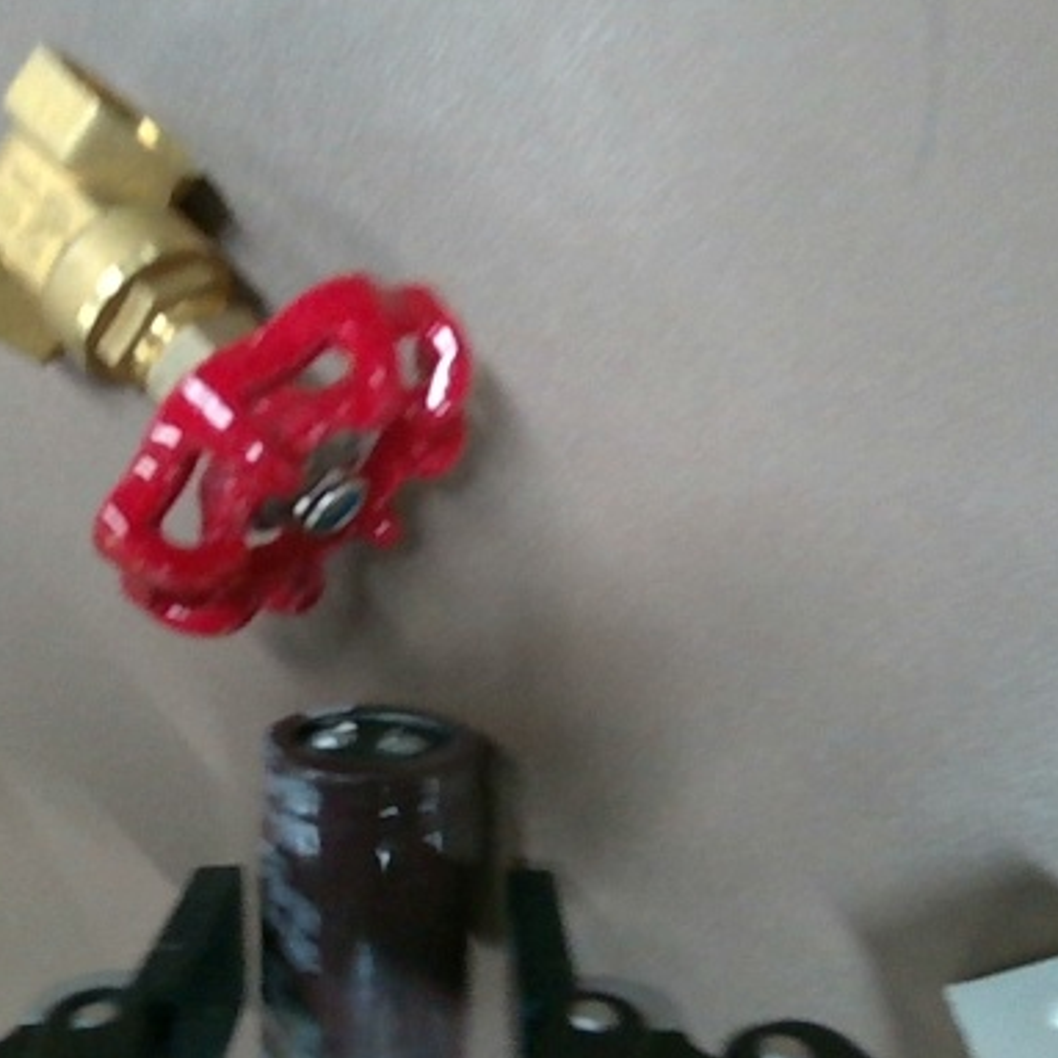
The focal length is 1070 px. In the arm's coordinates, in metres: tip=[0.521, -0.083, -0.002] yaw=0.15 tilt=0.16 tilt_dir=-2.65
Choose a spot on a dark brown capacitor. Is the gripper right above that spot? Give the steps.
Dark brown capacitor: at (377, 785)
Going straight down, the gripper lands at: (369, 966)
Offset right in the picture: about 0.008 m
Offset up in the picture: about 0.038 m
Picture right, in the arm's axes = (cos(yaw), sin(yaw)) = (cos(0.15), sin(0.15)) = (0.989, 0.149)
Picture up, in the arm's axes = (-sin(yaw), cos(yaw)) = (-0.149, 0.989)
Move = offset right * picture right + offset up * picture up = 0.008 * (0.989, 0.149) + 0.038 * (-0.149, 0.989) = (0.002, 0.039) m
Goal = tip + move = (0.521, -0.083) + (0.002, 0.039) = (0.523, -0.044) m
Length of the move = sqrt(0.002^2 + 0.039^2) = 0.039 m
Lined up (within 0.02 m)? 0.039 >= 0.02, so no
